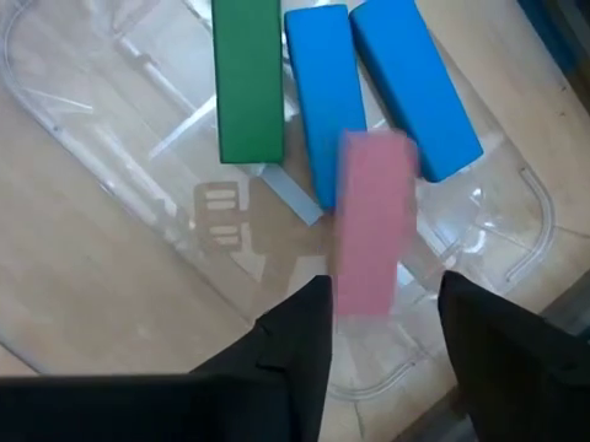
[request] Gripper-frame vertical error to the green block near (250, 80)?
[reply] The gripper should go 0.054 m up.
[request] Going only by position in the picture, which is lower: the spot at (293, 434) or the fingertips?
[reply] In the picture, the spot at (293, 434) appears lower than the fingertips.
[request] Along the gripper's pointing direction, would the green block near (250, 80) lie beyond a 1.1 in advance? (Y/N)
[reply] Y
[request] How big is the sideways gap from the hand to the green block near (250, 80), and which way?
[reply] 0.048 m to the left, roughly.
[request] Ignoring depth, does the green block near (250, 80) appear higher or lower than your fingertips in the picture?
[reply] The green block near (250, 80) is higher in the picture.
